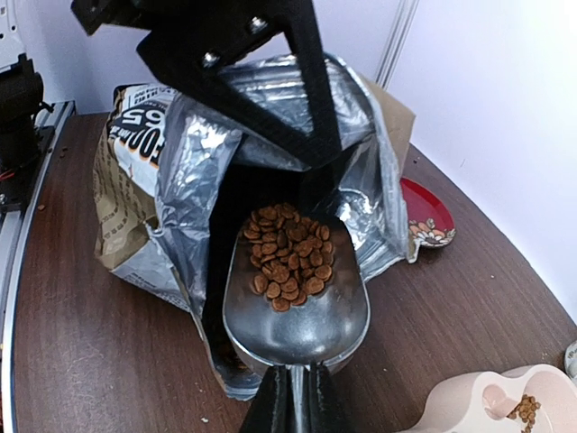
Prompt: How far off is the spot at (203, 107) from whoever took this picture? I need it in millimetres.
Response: Seen from the camera, the spot at (203, 107) lies at a depth of 127 mm.

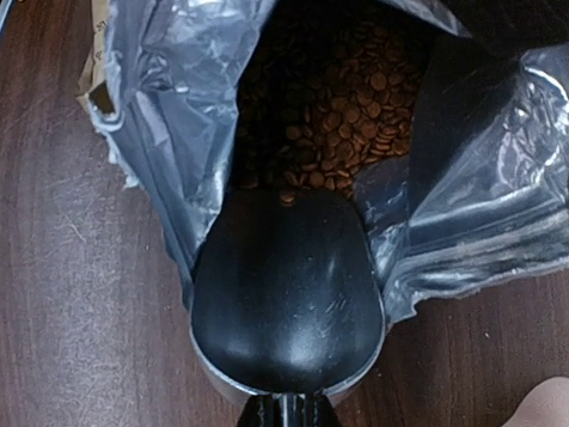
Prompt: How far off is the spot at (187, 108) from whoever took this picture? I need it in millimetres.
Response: Seen from the camera, the spot at (187, 108) lies at a depth of 89 mm.

